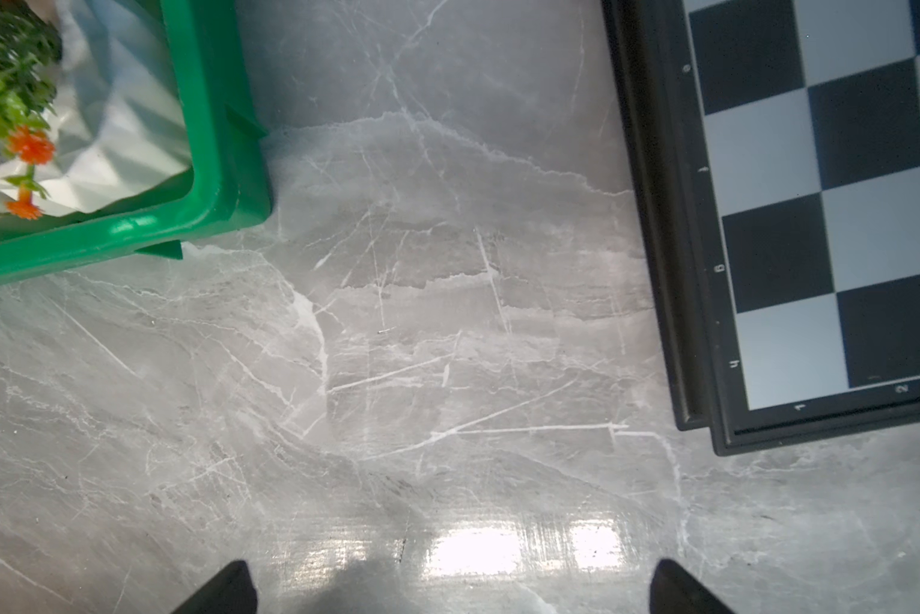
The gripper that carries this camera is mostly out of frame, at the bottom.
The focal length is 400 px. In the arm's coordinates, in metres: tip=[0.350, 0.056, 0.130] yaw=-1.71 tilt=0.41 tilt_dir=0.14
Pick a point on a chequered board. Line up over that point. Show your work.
Chequered board: pixel (860, 206)
Spot straight below the gripper: (482, 440)
Error right in the image ≈ 0.142 m
Error up in the image ≈ 0.098 m
Image right, in the arm's axes = (cos(yaw), sin(yaw)) = (cos(-1.71), sin(-1.71)) = (-0.139, -0.990)
Image up, in the arm's axes = (-sin(yaw), cos(yaw)) = (0.990, -0.139)
Move = error right × image right + error up × image up = 0.142 × (-0.139, -0.990) + 0.098 × (0.990, -0.139) = (0.077, -0.154) m
Goal = tip + move = (0.350, 0.056) + (0.077, -0.154) = (0.427, -0.098) m
Length of the move = √(0.077² + (-0.154)²) = 0.172 m
Lined up before the move (within 0.02 m)? 0.172 ≥ 0.02, so no
